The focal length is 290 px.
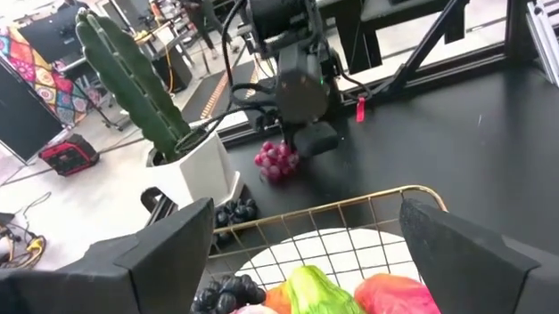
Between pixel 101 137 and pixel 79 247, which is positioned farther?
pixel 101 137

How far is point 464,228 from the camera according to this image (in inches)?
3.04

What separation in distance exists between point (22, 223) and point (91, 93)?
7.231 ft

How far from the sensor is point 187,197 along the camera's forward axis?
481mm

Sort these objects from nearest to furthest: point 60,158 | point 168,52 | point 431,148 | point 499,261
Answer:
point 499,261 → point 431,148 → point 60,158 → point 168,52

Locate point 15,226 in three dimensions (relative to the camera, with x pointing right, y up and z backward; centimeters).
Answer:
(-261.8, -69.0, -285.4)

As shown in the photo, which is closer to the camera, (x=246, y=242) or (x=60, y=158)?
(x=246, y=242)

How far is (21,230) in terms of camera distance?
2778 millimetres

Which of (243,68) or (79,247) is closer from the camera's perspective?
(79,247)

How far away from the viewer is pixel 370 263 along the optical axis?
343 mm

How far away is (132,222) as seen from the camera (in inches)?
87.80

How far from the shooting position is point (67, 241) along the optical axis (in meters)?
2.393

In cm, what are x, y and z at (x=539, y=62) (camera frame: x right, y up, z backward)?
(44.9, 16.3, -49.0)

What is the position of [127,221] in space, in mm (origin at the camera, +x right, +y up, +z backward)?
(-1196, -514, -2271)

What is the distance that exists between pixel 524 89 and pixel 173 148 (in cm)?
58.6

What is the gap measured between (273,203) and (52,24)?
4427mm

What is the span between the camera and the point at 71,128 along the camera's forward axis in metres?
4.734

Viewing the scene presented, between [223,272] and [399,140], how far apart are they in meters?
0.356

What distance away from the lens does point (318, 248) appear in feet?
1.266

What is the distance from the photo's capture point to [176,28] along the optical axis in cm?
450.3

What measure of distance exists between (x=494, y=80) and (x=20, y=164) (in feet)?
19.471

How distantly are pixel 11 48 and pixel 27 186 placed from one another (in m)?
1.981

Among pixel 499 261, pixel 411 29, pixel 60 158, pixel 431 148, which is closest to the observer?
pixel 499 261
